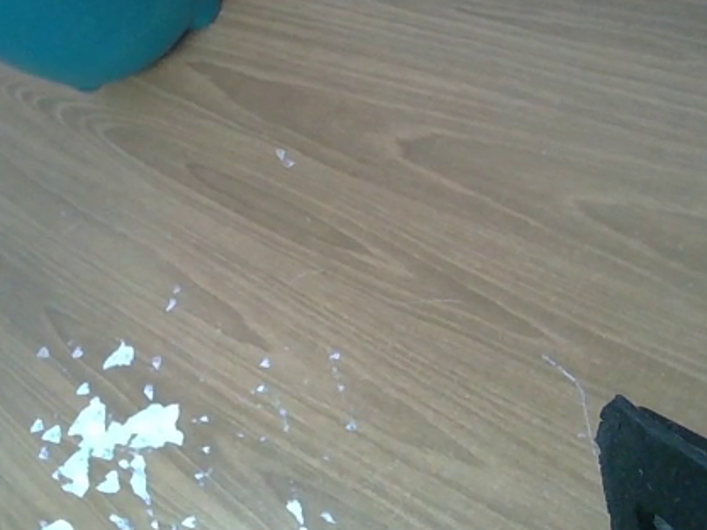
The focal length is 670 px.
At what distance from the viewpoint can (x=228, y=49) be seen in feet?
1.573

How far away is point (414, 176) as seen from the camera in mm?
396

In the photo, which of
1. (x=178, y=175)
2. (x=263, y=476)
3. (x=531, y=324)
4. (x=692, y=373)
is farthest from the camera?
(x=178, y=175)

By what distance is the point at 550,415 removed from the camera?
0.337 meters

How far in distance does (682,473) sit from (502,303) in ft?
0.933

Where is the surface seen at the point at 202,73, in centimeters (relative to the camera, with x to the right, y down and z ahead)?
(-11.4, -14.4, 48.3)

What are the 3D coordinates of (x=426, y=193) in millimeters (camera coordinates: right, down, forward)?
(41, -42, 390)

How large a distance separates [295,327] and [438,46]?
19.5 centimetres

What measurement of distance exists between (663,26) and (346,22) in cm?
19.2

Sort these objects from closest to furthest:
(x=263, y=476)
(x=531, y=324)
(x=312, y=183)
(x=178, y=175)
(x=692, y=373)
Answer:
(x=692, y=373) < (x=531, y=324) < (x=263, y=476) < (x=312, y=183) < (x=178, y=175)

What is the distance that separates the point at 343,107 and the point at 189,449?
0.775ft

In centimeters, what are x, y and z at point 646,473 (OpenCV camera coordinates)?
(3.5, 2.5, 8.5)

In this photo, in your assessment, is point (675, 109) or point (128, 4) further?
point (128, 4)

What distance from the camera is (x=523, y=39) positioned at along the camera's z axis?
1.293 feet

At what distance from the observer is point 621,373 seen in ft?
1.084

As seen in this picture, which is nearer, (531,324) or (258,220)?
(531,324)

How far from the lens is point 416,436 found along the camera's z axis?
357mm

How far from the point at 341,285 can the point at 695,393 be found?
184mm

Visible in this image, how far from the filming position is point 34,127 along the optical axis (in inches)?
21.32

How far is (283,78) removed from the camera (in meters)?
0.453

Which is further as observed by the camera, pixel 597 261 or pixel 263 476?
pixel 263 476

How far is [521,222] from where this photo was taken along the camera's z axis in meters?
0.366
